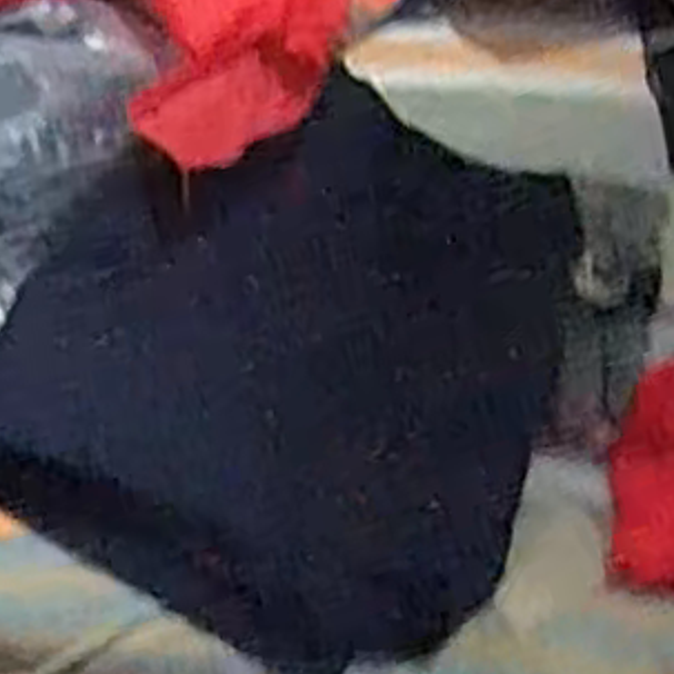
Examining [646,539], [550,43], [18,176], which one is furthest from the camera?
[550,43]

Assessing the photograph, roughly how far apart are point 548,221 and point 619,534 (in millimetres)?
237

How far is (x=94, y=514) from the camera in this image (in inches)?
29.72

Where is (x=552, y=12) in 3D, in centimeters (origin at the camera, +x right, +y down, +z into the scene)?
(16.1, -24.3, 105.7)

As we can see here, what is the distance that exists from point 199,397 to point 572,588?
0.751 ft

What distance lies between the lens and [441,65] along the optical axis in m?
1.06

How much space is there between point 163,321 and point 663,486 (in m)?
0.29

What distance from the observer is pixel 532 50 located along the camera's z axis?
105.7 centimetres

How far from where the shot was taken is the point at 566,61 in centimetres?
105.2

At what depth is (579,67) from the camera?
3.441 ft

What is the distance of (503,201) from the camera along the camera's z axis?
0.89 metres

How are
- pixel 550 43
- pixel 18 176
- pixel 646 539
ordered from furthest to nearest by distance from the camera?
pixel 550 43 > pixel 18 176 > pixel 646 539

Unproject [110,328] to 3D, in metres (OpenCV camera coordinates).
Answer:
(-0.130, -0.005, 0.796)

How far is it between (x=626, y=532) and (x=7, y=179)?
398 mm

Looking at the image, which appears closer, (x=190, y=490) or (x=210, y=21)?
(x=190, y=490)

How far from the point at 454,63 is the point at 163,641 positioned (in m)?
0.53

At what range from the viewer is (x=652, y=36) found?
3.440 feet

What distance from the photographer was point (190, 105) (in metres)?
0.85

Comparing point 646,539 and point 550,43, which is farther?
point 550,43

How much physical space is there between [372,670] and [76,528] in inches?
7.13

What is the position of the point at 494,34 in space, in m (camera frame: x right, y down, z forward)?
(0.119, -0.228, 1.061)

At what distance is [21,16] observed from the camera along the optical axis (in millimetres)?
853
